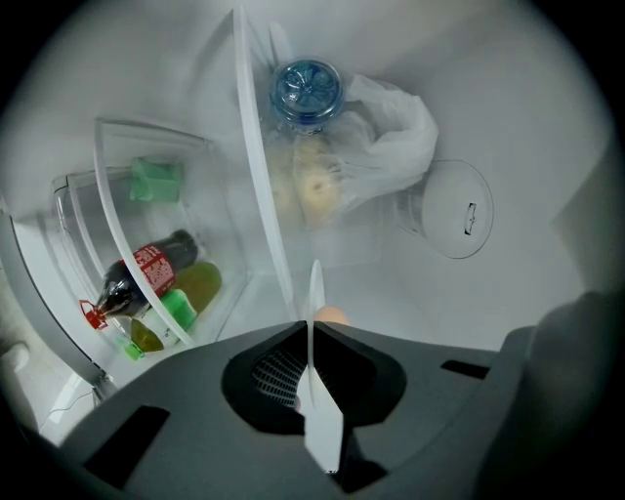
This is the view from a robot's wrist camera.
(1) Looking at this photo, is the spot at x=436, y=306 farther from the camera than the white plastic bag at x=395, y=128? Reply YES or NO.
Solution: YES.
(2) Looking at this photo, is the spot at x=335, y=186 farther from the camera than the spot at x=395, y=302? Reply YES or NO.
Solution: NO.
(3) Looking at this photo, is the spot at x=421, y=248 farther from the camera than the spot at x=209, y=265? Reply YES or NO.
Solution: NO.
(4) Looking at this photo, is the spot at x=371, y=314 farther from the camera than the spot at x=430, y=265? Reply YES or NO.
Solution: YES.
